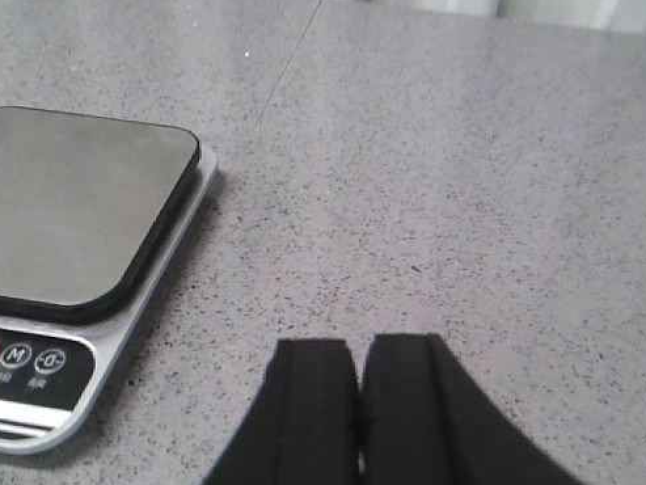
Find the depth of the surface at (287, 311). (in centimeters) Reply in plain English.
Its depth is about 32.4 cm.
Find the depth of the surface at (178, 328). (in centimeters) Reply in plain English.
Its depth is about 31.4 cm.
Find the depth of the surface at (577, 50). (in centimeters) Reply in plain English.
Its depth is about 56.1 cm.
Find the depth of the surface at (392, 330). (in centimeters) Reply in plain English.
Its depth is about 31.7 cm.
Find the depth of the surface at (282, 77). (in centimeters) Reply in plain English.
Its depth is about 50.4 cm.
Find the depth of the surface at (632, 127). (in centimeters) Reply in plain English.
Its depth is about 46.8 cm.
